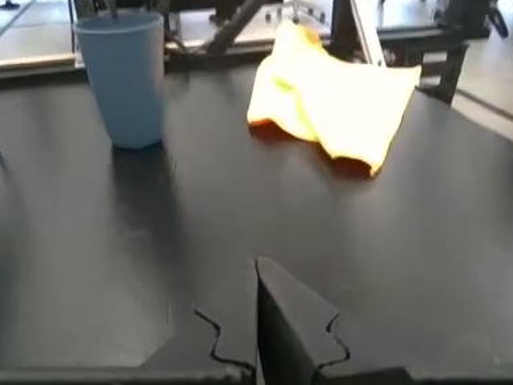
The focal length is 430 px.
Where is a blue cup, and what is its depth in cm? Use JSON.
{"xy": [121, 41], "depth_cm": 38.4}
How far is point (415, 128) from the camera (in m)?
0.466
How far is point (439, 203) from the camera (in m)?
0.348
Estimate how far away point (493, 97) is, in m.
2.545
